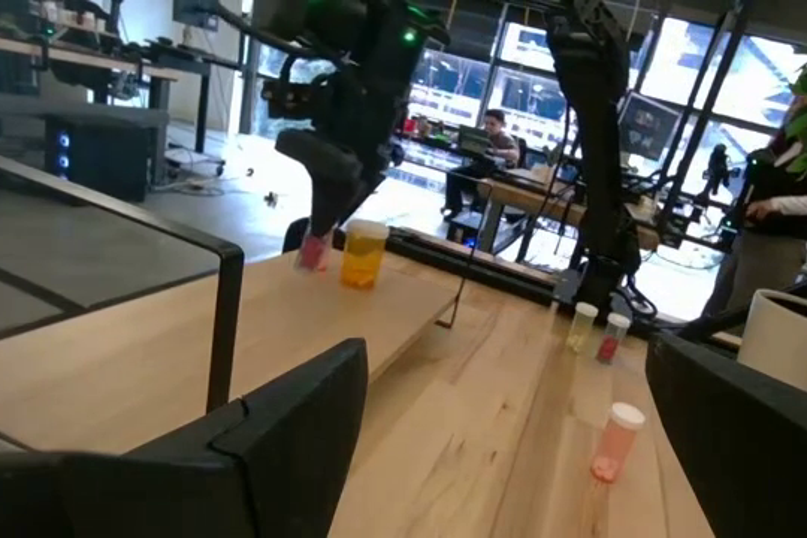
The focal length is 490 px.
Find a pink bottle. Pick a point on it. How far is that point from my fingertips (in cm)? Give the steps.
Where the fingertips would meet: at (506, 358), depth ≈ 11.0 cm
Pink bottle: at (625, 423), depth ≈ 38.1 cm
Forward = object depth - fingertip depth = 38.1 - 11.0 = 27.1 cm
Right of the fingertips ≈ 11.9 cm
Down from the fingertips ≈ 9.9 cm
Straight-line distance = sqrt(forward^2 + right^2 + down^2) = sqrt(27.1^2 + 11.9^2 + 9.9^2) = 31.2 cm
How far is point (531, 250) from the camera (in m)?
2.58
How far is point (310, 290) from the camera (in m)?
0.49
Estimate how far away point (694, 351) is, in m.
0.09
